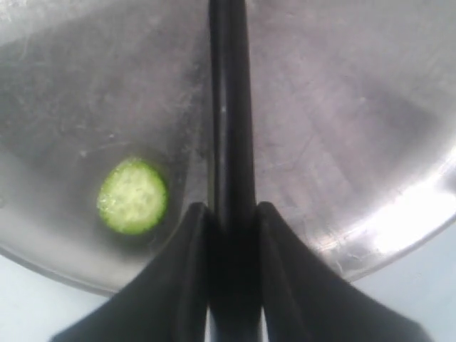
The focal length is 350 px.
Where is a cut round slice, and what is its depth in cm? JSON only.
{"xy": [132, 196], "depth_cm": 12.6}
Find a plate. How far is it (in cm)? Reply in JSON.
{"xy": [343, 128], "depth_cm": 13.4}
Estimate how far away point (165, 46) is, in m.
0.122
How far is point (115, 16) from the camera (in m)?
0.119
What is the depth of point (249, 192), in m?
0.108
